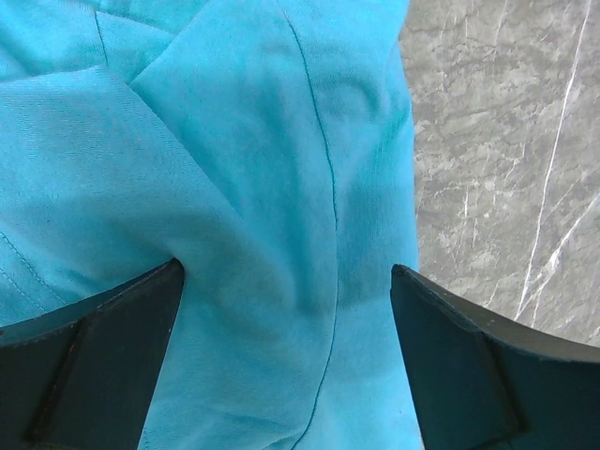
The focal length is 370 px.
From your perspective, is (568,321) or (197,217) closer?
(197,217)

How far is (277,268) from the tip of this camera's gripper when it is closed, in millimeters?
8

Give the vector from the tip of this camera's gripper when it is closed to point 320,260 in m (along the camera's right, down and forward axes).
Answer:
(0.015, -0.003, 0.014)

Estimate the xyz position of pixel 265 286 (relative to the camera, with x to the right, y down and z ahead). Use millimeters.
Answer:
(-14, 25, 156)

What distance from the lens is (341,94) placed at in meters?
0.155

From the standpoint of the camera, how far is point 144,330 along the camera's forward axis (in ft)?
0.378

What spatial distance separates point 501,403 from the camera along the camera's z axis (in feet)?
0.220

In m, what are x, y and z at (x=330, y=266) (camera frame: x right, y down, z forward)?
(0.014, 0.018, 0.167)

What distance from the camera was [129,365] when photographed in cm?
10.6

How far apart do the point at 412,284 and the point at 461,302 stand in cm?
2.1

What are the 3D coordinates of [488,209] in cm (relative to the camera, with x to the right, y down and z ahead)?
(11.9, -1.1, 22.9)

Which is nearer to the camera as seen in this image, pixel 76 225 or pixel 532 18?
pixel 76 225

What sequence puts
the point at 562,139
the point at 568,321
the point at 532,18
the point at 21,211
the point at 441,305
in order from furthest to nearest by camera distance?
the point at 568,321 → the point at 562,139 → the point at 532,18 → the point at 21,211 → the point at 441,305

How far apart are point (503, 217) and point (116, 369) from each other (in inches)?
9.17

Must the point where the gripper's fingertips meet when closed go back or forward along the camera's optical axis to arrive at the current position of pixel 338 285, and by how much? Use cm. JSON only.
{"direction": "forward", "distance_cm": 2.1}

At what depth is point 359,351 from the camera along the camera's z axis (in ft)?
0.591

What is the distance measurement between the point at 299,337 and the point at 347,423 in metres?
0.061

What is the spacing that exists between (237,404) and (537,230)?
22.7 centimetres

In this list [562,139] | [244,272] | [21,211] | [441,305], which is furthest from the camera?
[562,139]

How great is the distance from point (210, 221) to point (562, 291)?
27.9 cm

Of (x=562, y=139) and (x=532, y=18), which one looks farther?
(x=562, y=139)

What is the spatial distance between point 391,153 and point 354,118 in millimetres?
25

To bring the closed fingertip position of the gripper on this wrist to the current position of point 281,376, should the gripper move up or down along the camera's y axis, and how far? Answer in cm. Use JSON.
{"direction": "down", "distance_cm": 5.0}

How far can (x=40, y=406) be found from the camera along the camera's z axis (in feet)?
0.230

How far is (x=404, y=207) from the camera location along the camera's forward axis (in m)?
0.177

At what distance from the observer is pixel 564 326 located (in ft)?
0.950

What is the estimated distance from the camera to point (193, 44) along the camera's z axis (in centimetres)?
13.2
